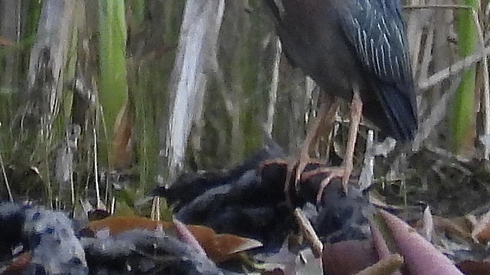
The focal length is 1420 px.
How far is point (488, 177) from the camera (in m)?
1.210
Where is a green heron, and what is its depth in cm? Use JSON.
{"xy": [329, 9], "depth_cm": 113.5}
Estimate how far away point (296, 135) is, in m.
1.217
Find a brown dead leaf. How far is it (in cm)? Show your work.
Pixel: (202, 235)
Edge pixels: (90, 222), (261, 245)
Apparent size = √((261 - 90)² + (245 - 222)²) = 173 px
Physical size ≈ 11.8 cm
Depth = focal length · physical size / apparent size = 1420 · 11.8 / 173 = 96.9 cm
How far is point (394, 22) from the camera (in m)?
1.188
